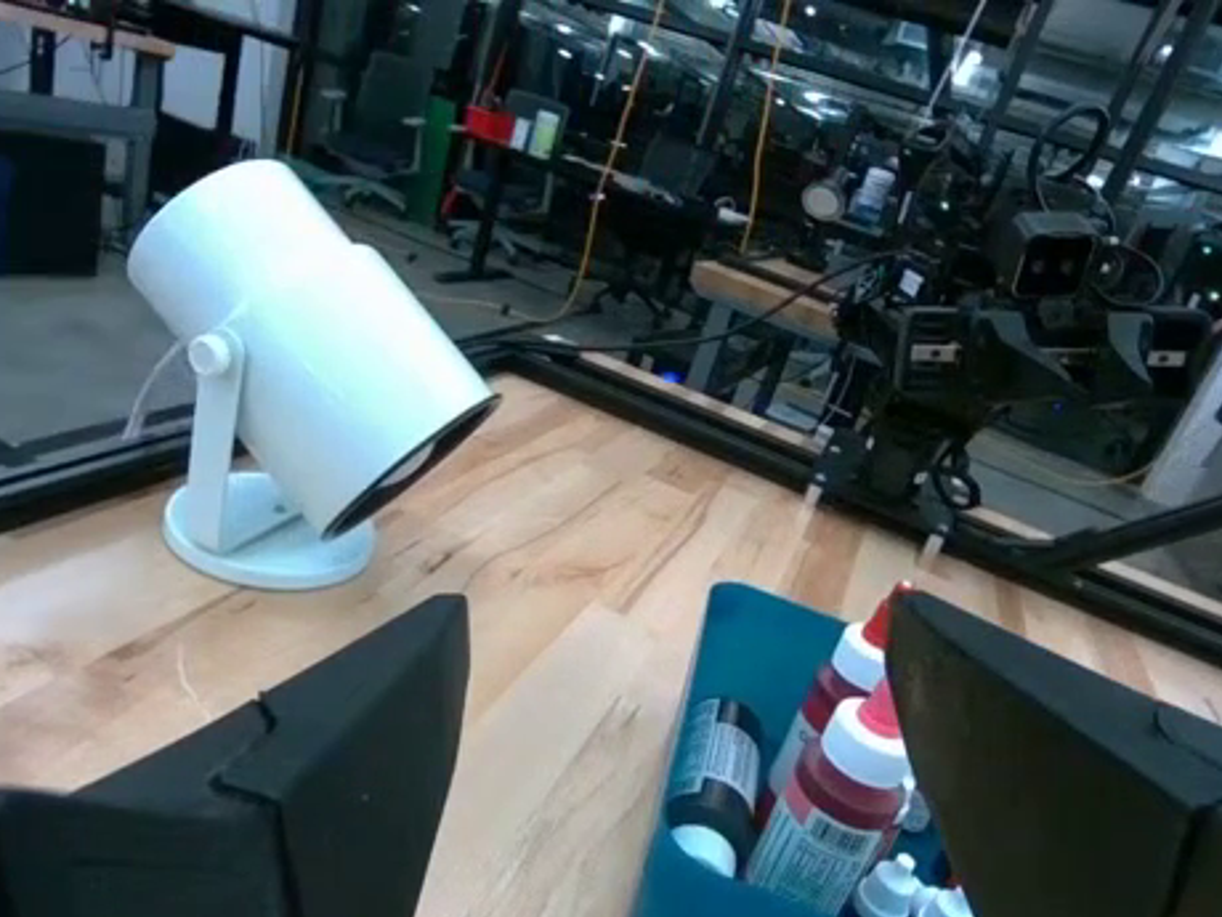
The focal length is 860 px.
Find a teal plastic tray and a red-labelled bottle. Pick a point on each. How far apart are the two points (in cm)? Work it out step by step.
Teal plastic tray: pixel (769, 639), depth ≈ 40.6 cm
Red-labelled bottle: pixel (827, 838), depth ≈ 28.0 cm
Offset across the image ≈ 4.3 cm
Depth offset = 40.6 - 28.0 = 12.6 cm
Distance = sqrt(offset across the image^2 + depth offset^2) = sqrt(4.3^2 + 12.6^2) = 13.3 cm
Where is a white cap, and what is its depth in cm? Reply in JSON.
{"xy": [885, 889], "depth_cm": 29.5}
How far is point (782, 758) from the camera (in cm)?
35.0
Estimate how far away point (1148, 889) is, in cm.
6.2
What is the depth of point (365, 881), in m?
0.07
